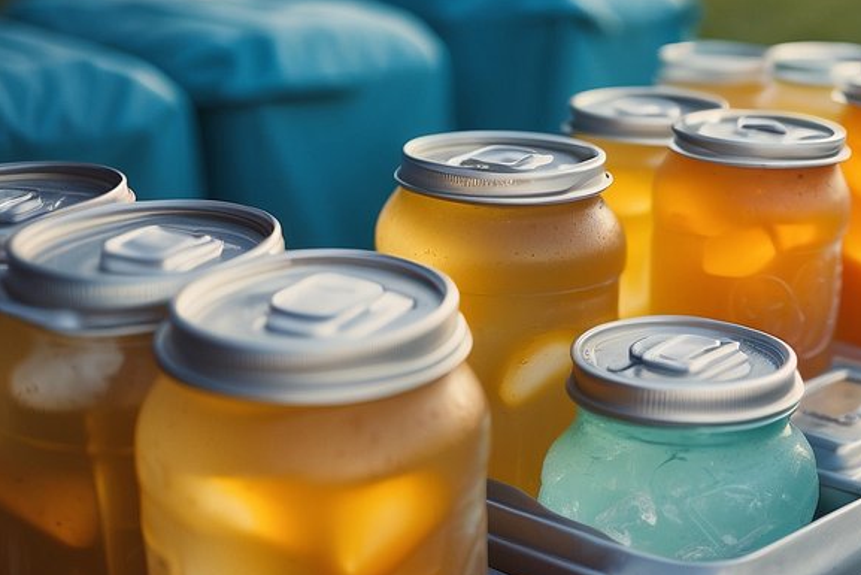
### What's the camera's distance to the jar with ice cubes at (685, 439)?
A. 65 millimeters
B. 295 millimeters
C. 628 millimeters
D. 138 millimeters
C

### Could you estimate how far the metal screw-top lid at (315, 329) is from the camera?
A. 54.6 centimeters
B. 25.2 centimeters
A

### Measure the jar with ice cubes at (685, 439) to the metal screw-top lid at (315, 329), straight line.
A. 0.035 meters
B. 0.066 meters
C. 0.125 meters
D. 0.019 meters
C

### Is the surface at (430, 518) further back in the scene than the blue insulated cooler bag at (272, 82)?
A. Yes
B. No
B

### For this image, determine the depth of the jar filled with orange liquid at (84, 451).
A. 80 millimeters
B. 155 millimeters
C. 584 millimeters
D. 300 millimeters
C

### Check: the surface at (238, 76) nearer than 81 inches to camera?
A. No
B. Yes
B

